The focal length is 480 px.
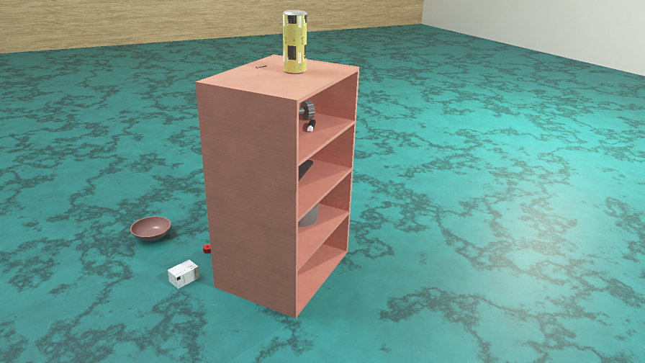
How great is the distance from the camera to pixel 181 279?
4.123ft

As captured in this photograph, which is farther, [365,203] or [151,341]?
[365,203]

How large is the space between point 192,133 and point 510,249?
147.2 centimetres

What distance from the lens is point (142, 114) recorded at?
244.9 centimetres

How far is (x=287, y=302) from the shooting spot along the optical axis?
116.7cm

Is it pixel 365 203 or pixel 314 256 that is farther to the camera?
pixel 365 203

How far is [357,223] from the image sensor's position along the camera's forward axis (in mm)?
1575

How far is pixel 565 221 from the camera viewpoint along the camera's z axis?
1.62m

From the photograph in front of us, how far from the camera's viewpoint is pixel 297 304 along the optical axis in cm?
120.8

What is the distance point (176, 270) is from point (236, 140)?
0.44 metres

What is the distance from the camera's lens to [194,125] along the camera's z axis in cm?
233.2

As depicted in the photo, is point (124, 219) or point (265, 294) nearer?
point (265, 294)

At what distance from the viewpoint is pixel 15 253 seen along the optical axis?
137.5 cm

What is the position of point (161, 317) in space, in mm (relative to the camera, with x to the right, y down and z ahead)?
(-389, 330, 1164)

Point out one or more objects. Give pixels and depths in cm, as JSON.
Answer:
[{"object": "can", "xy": [294, 42], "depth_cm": 106.5}, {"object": "box", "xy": [183, 274], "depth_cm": 125.7}, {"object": "bowl", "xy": [150, 228], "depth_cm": 150.2}]

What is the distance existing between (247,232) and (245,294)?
0.632 ft

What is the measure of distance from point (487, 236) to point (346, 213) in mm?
498

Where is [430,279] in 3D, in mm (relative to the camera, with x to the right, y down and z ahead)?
(298, 270, 1325)
